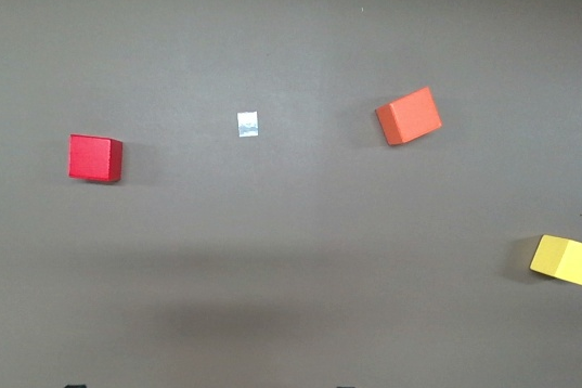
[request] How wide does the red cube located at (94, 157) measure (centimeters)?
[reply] 6.2 cm.
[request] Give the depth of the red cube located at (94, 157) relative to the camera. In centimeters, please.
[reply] 48.6 cm.
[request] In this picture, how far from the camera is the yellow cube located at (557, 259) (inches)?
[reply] 20.6 in.
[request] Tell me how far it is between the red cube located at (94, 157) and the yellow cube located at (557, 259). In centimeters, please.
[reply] 58.3 cm.
